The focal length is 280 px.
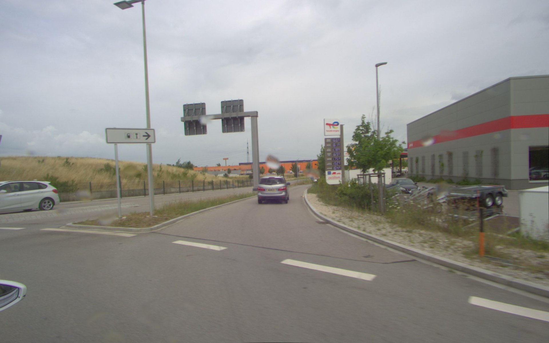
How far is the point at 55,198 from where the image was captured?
48.8 ft

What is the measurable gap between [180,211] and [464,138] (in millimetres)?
31306

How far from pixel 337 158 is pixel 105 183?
1023 inches

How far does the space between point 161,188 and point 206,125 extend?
1099cm

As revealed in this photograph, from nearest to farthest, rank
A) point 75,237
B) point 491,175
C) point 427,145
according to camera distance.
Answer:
point 75,237, point 491,175, point 427,145

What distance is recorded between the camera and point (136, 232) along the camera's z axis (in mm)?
7727

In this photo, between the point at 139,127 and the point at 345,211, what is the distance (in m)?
8.94

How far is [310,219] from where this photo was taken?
9.58 meters

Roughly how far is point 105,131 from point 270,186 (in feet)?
27.6

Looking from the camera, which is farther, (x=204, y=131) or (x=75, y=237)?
(x=204, y=131)

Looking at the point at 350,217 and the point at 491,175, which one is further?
the point at 491,175

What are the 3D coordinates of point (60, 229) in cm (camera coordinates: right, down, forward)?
(-641, 153, 839)

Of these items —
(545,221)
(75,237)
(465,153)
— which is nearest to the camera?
(75,237)

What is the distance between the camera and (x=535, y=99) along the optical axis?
23.0m

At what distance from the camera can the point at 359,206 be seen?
16.3 m

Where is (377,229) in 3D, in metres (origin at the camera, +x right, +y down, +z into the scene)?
(2.69, 1.33, 7.32)

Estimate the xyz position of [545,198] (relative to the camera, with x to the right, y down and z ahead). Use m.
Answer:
(7.88, 0.60, 8.16)

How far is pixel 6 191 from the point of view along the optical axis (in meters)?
12.7

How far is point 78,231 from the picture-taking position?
8.10 meters

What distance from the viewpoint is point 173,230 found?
7.95m

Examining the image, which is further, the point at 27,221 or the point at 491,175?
the point at 491,175

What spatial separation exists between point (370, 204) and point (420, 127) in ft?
106

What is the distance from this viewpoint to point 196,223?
30.0ft
